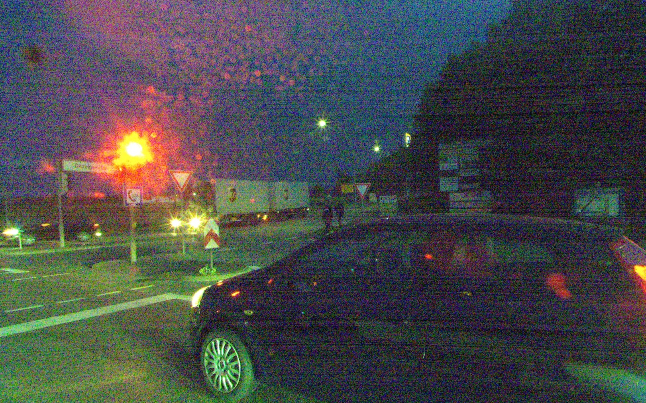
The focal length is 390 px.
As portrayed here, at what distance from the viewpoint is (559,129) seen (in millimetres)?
21220

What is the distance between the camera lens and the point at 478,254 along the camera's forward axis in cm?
233

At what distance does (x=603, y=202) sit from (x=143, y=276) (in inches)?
794

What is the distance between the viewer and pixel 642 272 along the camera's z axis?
1887 mm

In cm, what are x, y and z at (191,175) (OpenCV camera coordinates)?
(-462, -89, 1396)

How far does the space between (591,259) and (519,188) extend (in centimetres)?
2466

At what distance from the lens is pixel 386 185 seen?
5564 cm

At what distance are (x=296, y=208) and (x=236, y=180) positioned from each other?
1244cm

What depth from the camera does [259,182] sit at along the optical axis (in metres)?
36.7

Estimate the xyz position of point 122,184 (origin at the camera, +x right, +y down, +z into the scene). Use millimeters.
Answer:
(-6019, -491, 11881)

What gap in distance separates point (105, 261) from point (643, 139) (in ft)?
86.7

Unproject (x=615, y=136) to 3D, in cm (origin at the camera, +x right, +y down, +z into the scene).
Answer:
(1603, -342, 2127)

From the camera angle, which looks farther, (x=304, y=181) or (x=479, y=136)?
(x=304, y=181)

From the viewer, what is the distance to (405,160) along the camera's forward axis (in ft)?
87.4

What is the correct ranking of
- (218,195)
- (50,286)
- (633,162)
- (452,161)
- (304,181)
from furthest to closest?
1. (304,181)
2. (218,195)
3. (452,161)
4. (633,162)
5. (50,286)

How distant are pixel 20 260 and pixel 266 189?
25.1 m

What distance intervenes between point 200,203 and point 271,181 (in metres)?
10.7

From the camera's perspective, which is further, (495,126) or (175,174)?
(495,126)

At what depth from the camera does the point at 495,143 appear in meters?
20.3

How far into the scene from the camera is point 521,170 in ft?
67.9

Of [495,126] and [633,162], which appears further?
[495,126]

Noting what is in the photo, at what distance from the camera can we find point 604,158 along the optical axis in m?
20.3

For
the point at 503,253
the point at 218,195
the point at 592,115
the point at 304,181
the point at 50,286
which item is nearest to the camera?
the point at 503,253
